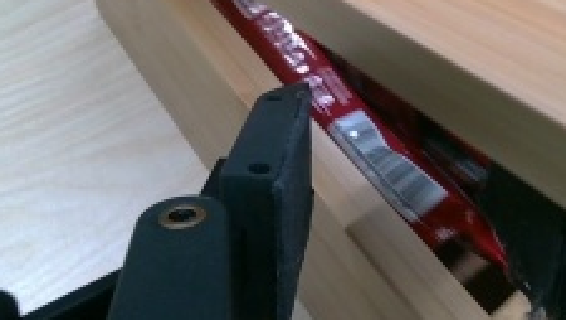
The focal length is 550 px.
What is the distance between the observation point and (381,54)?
7.6 cm

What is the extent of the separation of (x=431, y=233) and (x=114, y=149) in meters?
0.137

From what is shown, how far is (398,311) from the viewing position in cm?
11.7

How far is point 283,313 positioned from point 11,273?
143 millimetres

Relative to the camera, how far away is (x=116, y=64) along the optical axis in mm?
249

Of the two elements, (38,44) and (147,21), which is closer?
(147,21)

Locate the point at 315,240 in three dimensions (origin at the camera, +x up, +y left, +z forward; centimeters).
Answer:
(-2.0, -0.9, 14.0)

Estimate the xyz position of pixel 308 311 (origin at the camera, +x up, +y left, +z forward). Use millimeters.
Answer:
(-49, -9, 184)

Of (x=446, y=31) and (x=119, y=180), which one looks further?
(x=119, y=180)

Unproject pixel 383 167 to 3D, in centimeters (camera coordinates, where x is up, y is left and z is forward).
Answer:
(-0.2, -2.6, 13.9)

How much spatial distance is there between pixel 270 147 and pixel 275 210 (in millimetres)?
11

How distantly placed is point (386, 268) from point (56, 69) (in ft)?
0.620

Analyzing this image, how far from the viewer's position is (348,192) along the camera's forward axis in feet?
0.411

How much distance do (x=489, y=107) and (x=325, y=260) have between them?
83 mm

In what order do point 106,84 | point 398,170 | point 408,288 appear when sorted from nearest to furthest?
point 408,288 < point 398,170 < point 106,84

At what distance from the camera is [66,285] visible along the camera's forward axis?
0.194 meters

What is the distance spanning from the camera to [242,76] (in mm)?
142

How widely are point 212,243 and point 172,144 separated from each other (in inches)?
6.28

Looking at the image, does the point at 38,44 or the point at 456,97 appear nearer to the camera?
the point at 456,97

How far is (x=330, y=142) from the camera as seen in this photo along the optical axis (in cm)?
13.3

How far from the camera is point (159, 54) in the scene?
197 mm

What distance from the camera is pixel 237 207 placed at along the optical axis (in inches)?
3.10

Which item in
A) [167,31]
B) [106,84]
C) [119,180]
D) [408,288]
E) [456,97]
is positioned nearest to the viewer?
[456,97]
